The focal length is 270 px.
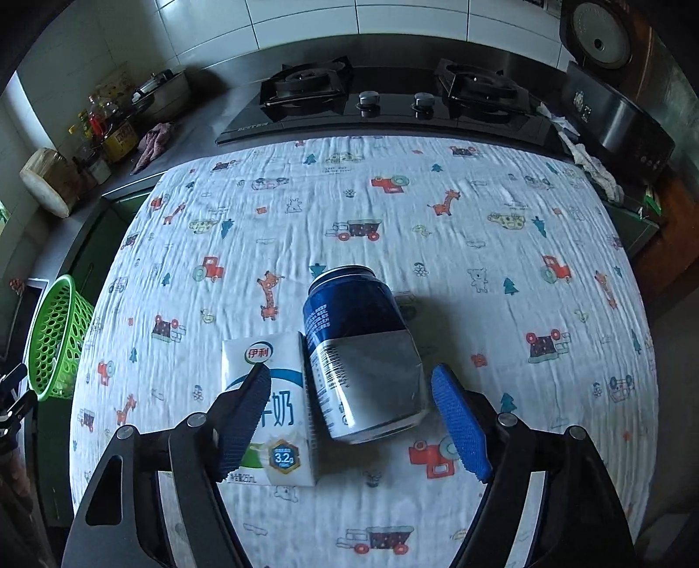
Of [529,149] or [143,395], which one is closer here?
[143,395]

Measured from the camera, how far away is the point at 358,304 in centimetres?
16.7

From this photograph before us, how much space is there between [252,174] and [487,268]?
0.327 meters

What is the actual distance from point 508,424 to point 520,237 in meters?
0.247

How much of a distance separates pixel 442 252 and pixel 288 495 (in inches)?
9.99

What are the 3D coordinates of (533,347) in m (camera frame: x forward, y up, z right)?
(0.192, -0.044, 0.162)

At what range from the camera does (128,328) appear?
0.250 m

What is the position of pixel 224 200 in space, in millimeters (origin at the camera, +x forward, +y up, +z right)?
(323, 133, -170)

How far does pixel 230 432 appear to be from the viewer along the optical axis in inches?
2.87

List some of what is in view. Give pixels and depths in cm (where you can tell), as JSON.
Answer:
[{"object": "gas hob", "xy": [384, 100], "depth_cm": 44.6}, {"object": "white milk carton", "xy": [279, 420], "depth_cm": 15.5}, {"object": "cartoon-print tablecloth", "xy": [393, 210], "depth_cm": 27.6}, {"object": "rice cooker", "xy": [609, 91]}, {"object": "basket", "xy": [53, 340]}]

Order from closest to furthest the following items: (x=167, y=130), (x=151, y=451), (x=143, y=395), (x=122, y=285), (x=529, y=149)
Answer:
(x=151, y=451), (x=143, y=395), (x=122, y=285), (x=529, y=149), (x=167, y=130)

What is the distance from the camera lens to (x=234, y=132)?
0.444m

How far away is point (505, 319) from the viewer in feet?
0.681

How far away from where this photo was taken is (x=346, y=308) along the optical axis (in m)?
0.164

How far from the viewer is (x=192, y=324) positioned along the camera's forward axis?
0.241 metres

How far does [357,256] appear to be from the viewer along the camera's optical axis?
0.253 m

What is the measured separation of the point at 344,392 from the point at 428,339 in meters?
0.098

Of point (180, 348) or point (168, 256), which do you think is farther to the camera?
point (168, 256)
